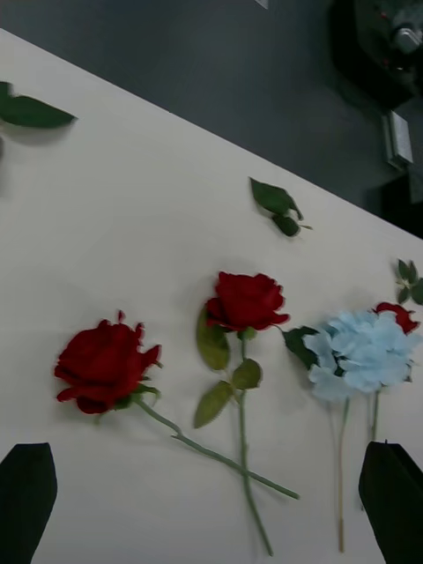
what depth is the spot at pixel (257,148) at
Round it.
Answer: approx. 6 feet
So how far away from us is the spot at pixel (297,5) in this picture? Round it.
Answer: approx. 7 feet
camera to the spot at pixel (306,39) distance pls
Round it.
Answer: approx. 7 feet
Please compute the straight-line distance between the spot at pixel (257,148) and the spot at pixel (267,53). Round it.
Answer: approx. 2 feet
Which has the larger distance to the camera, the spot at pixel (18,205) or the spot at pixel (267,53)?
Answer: the spot at pixel (267,53)
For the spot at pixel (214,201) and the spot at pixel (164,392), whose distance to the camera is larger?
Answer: the spot at pixel (214,201)
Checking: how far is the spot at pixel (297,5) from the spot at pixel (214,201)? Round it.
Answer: approx. 8 feet
